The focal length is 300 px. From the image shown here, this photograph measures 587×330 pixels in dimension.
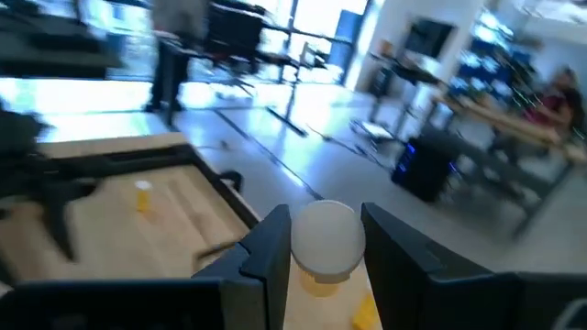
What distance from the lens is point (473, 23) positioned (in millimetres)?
3317

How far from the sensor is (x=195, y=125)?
290.1 cm

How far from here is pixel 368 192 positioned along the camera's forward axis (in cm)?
261.9

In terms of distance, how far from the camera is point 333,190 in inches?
98.86

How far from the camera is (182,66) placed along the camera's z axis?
8.792 feet

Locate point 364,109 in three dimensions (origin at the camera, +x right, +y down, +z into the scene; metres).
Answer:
(1.004, -0.860, 4.612)

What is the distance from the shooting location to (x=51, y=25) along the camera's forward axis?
923 millimetres

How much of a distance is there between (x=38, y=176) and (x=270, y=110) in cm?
354.1

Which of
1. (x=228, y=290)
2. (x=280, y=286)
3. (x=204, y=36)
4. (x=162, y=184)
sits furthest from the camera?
(x=204, y=36)

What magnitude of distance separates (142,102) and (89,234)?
2840 millimetres

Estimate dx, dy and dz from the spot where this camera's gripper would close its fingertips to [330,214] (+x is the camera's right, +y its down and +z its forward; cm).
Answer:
(0.0, -0.2, -0.9)

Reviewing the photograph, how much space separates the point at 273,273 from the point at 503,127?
2943 millimetres

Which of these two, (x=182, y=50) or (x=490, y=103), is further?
(x=490, y=103)

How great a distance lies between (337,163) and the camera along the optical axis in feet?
9.70

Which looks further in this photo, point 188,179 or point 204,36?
point 204,36

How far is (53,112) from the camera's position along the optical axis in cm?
240.3

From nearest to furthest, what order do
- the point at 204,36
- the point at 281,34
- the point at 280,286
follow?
the point at 280,286 → the point at 204,36 → the point at 281,34

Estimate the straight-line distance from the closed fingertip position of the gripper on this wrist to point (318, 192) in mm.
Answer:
2329

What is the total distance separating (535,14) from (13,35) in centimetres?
423.3

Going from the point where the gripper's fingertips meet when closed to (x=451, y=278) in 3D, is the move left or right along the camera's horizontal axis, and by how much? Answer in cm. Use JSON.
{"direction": "right", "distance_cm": 1.9}

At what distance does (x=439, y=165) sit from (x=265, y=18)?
6.309ft

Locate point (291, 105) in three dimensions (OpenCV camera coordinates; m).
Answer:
(-0.103, -0.708, 3.567)

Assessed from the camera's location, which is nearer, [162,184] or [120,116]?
[162,184]

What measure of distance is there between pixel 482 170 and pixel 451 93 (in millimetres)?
797

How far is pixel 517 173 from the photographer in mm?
2513

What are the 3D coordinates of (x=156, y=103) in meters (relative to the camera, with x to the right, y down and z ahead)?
(-1.414, -0.610, 2.916)

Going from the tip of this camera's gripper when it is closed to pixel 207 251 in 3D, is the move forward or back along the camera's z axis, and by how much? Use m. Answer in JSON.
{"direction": "forward", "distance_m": 0.432}
